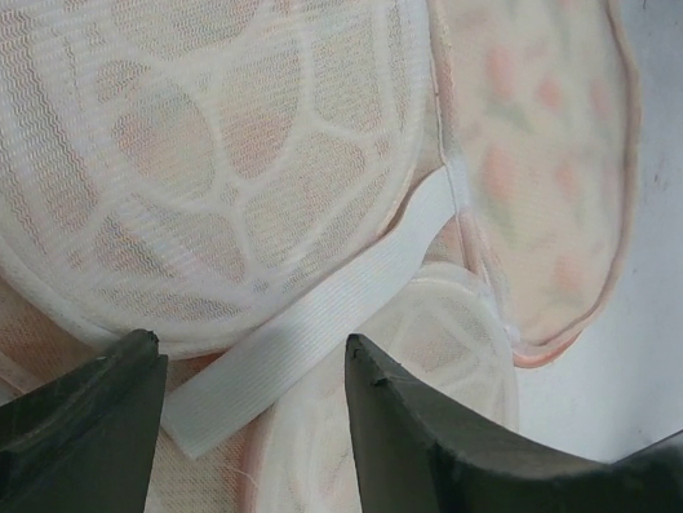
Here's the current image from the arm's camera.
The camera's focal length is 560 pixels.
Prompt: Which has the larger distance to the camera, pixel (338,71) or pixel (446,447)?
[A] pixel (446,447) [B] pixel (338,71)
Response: [B] pixel (338,71)

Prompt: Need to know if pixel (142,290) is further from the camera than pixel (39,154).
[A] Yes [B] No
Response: [A] Yes

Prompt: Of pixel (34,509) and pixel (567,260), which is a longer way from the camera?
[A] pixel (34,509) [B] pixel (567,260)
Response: [B] pixel (567,260)

